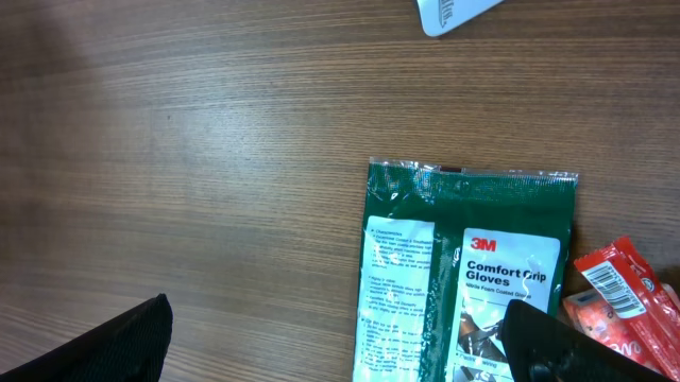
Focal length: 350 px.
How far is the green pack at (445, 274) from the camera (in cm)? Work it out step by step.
Actual size ≈ 13.5 cm
Endpoints: (361, 269), (561, 283)
Apparent size = sqrt((561 - 361)^2 + (283 - 269)^2) = 200 px
Distance = focal length * actual size / apparent size = 350 * 13.5 / 200 = 23.6 cm
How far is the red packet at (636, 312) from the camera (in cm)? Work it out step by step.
Actual size ≈ 2.0 cm
Endpoints: (625, 322), (653, 299)
Apparent size = sqrt((653 - 625)^2 + (322 - 299)^2) = 36 px
Distance = focal length * actual size / apparent size = 350 * 2.0 / 36 = 19.4 cm
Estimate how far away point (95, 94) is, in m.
0.34
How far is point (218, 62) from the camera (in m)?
0.30
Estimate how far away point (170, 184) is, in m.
0.32
